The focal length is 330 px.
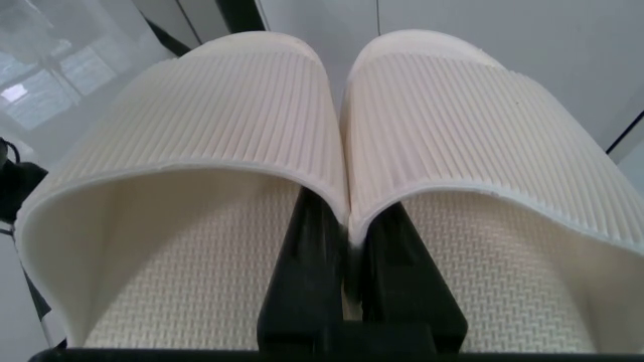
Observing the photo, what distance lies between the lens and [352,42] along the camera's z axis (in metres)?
0.613

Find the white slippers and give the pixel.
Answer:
(242,111)

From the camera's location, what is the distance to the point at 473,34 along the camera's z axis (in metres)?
0.499

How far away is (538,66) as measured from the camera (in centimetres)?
49.0

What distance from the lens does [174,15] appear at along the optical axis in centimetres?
71.5

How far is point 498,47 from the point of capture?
1.618 feet
